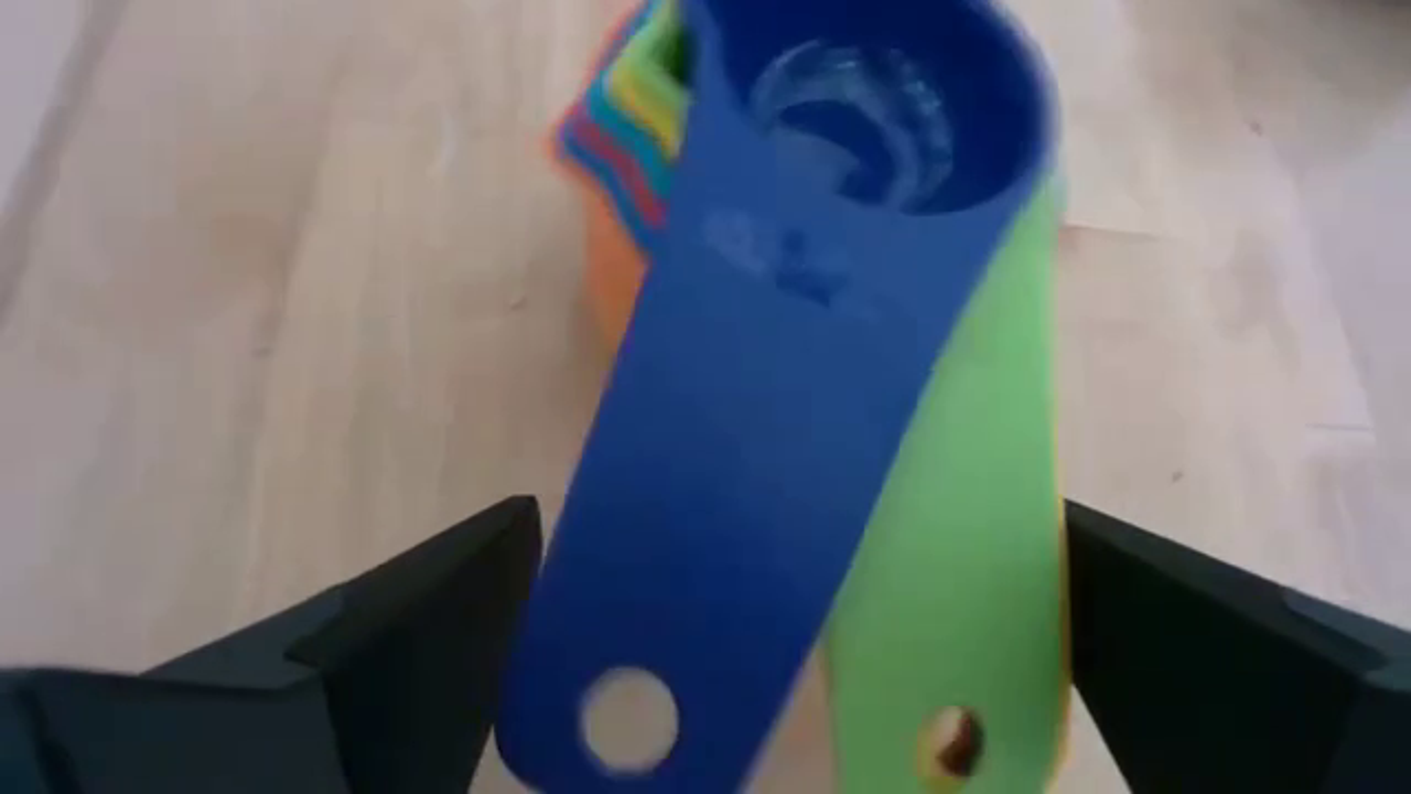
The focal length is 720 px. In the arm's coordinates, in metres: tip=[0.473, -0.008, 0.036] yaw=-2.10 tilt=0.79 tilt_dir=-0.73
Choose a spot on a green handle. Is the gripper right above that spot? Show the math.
Green handle: pixel (968, 550)
Where the gripper would land: (777, 523)
Offset right in the image ≈ 0.015 m
Offset up in the image ≈ -0.008 m
Image right, in the arm's axes = (cos(yaw), sin(yaw)) = (cos(-2.10), sin(-2.10)) = (-0.505, -0.863)
Image up, in the arm's axes = (-sin(yaw), cos(yaw)) = (0.863, -0.505)
Move = offset right × image right + offset up × image up = 0.015 × (-0.505, -0.863) + (-0.008) × (0.863, -0.505) = (-0.014, -0.009) m
Goal = tip + move = (0.473, -0.008) + (-0.014, -0.009) = (0.459, -0.017) m
Length of the move = √((-0.014)² + (-0.009)²) = 0.017 m
Lined up (within 0.02 m)? 0.017 < 0.02, so yes
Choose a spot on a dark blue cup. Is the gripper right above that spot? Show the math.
Dark blue cup: pixel (885, 133)
Where the gripper would land: (777, 523)
Offset right in the image ≈ 0.006 m
Offset up in the image ≈ 0.045 m
Image right, in the arm's axes = (cos(yaw), sin(yaw)) = (cos(-2.10), sin(-2.10)) = (-0.505, -0.863)
Image up, in the arm's axes = (-sin(yaw), cos(yaw)) = (0.863, -0.505)
Move = offset right × image right + offset up × image up = 0.006 × (-0.505, -0.863) + 0.045 × (0.863, -0.505) = (0.036, -0.028) m
Goal = tip + move = (0.473, -0.008) + (0.036, -0.028) = (0.509, -0.036) m
Length of the move = √(0.036² + (-0.028)²) = 0.046 m
Lined up (within 0.02 m)? 0.046 ≥ 0.02, so no
